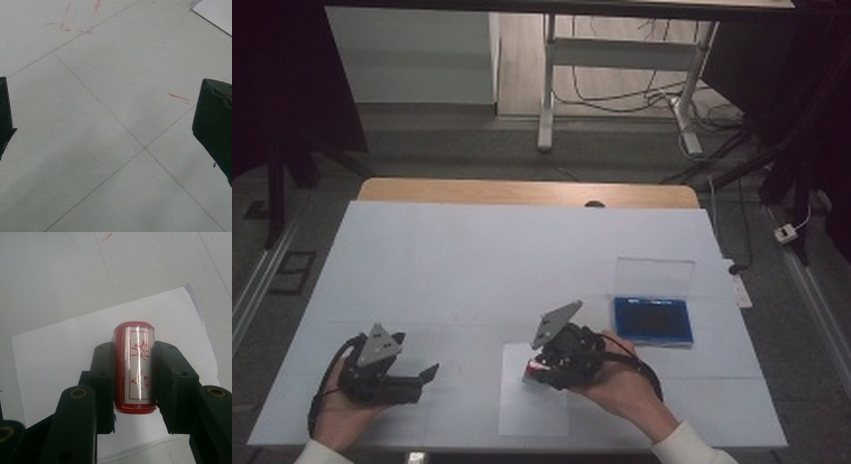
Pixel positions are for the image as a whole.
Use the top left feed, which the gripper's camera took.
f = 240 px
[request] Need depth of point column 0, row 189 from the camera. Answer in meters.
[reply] Maybe 0.12 meters.
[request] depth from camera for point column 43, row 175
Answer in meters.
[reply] Looks like 0.13 meters.
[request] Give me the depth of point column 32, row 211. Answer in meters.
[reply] About 0.12 meters.
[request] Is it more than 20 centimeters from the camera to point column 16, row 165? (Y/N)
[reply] N
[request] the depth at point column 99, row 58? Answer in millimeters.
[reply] 168 millimeters or so.
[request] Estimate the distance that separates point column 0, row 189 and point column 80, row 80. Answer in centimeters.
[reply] roughly 8 centimeters
